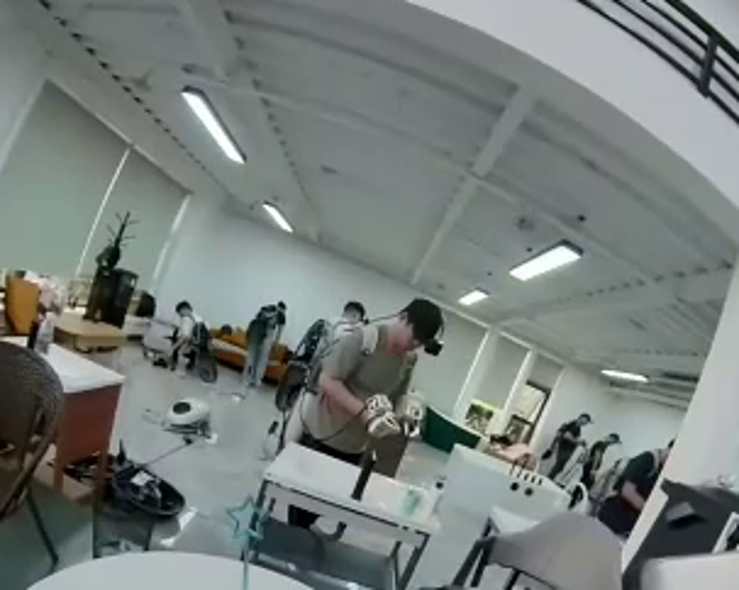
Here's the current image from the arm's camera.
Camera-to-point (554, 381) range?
approximately 413 centimetres
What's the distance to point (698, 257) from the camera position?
approximately 215 centimetres
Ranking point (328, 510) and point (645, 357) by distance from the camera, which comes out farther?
point (645, 357)
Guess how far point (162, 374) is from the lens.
approximately 447 centimetres
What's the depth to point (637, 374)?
approximately 378 centimetres
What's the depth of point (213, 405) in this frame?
approximately 411 centimetres
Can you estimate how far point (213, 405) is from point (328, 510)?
approximately 335 centimetres
